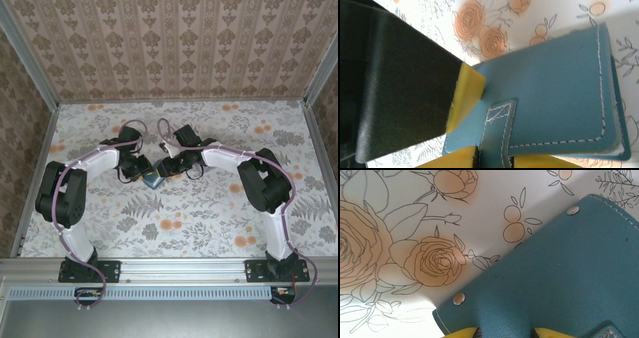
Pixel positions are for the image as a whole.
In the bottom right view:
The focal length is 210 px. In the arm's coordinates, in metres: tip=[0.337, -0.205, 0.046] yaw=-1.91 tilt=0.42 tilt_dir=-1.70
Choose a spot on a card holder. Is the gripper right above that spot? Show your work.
Card holder: pixel (581, 272)
Going straight down, the gripper lands at: (503, 331)
Offset right in the image ≈ 0.038 m
Offset up in the image ≈ 0.026 m
Image right, in the arm's axes = (cos(yaw), sin(yaw)) = (cos(-1.91), sin(-1.91)) = (-0.333, -0.943)
Image up, in the arm's axes = (-sin(yaw), cos(yaw)) = (0.943, -0.333)
Move = offset right * image right + offset up * image up = 0.038 * (-0.333, -0.943) + 0.026 * (0.943, -0.333) = (0.012, -0.044) m
Target = tip + move = (0.337, -0.205) + (0.012, -0.044) = (0.349, -0.249) m
Length of the move = sqrt(0.012^2 + (-0.044)^2) = 0.046 m
Lined up (within 0.02 m)? 0.046 >= 0.02, so no
